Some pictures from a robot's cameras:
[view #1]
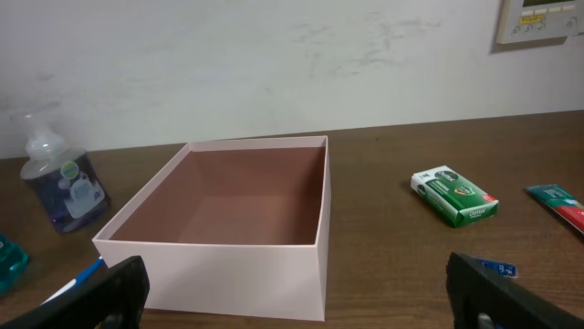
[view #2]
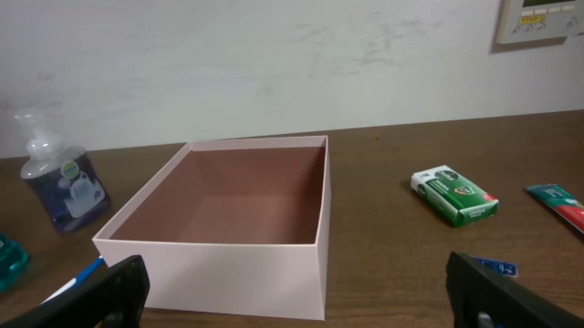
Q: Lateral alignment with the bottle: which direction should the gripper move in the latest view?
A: left
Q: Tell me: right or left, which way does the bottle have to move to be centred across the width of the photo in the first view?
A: right
